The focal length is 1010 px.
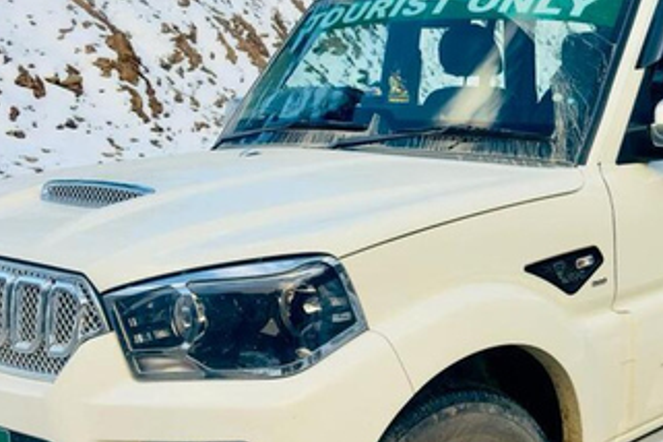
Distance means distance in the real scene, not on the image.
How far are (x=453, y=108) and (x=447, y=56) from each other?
0.29 meters

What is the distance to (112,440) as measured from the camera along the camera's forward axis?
2282 millimetres

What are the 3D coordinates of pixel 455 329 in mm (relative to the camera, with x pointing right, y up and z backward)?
(305, -261, -2471)

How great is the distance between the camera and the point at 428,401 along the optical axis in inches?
98.7

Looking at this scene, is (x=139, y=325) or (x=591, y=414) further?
(x=591, y=414)

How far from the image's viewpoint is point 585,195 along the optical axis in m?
2.87

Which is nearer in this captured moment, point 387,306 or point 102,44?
point 387,306

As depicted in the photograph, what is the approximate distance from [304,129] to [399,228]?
1.33 m

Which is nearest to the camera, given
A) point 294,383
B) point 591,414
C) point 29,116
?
point 294,383

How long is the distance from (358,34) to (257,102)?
51cm

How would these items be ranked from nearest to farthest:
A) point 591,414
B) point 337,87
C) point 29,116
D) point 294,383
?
point 294,383, point 591,414, point 337,87, point 29,116

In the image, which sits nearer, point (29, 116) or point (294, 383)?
point (294, 383)

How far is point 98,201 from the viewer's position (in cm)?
282

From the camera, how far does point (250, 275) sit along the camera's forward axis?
227 centimetres

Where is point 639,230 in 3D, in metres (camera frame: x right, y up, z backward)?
(0.94, -0.03, -3.02)

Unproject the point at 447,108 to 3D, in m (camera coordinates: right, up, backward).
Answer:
(0.40, 0.38, -3.38)

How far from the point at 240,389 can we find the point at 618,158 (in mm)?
1448

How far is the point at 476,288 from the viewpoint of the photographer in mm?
2567

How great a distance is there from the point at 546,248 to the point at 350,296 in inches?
27.1

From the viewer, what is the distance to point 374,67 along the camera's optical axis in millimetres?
3774

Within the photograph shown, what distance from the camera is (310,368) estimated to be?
225cm

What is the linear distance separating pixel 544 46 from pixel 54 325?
1801 millimetres

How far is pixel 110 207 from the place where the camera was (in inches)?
106
